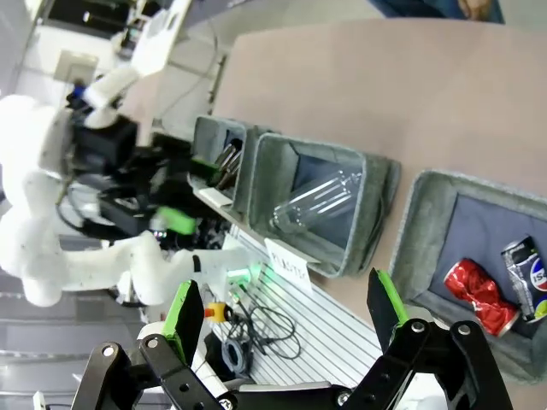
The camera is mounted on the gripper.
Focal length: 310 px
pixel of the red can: <479, 295>
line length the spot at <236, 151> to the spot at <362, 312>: 54.6 centimetres
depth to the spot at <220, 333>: 115.6 centimetres
